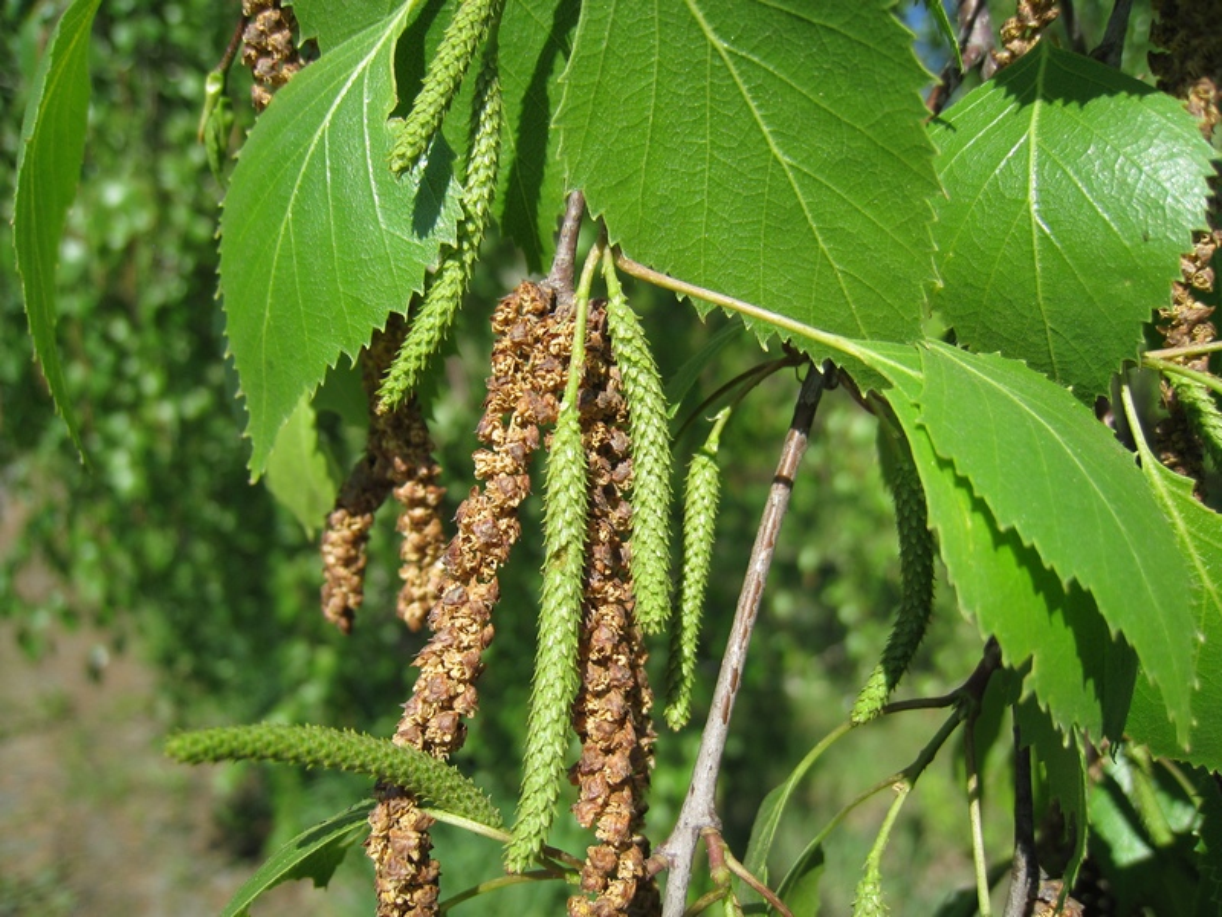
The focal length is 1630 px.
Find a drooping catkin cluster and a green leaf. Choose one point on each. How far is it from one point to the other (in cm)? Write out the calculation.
Drooping catkin cluster: at (486, 517), depth ≈ 15.3 cm
Green leaf: at (1066, 502), depth ≈ 14.5 cm
Difference across the image ≈ 5.2 cm
Depth difference = 15.3 - 14.5 = 0.8 cm
Total distance = √(difference across the image² + depth difference²) = √(5.2² + 0.8²) = 5.3 cm
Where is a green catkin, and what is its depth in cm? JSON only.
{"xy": [556, 616], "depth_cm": 14.7}
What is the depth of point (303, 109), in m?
0.166
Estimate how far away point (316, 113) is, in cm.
16.5
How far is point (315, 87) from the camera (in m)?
0.166
